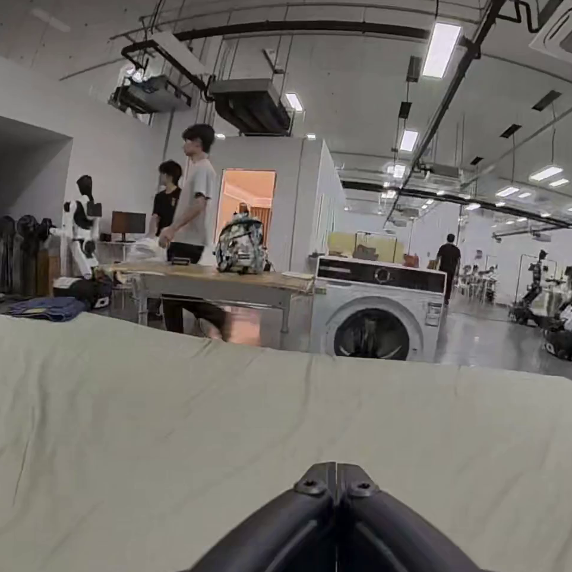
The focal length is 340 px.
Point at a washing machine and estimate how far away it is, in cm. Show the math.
Pixel: (373, 309)
Edge pixels: (313, 303), (441, 317)
Apparent size = √((441 - 313)² + (317 - 303)²) = 129 px
True size ≈ 58.4 cm
Depth = focal length × true size / apparent size = 340 × 58.4 / 129 = 153.9 cm
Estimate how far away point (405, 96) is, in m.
7.093
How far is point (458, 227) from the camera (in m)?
7.380
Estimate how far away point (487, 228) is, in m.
7.270
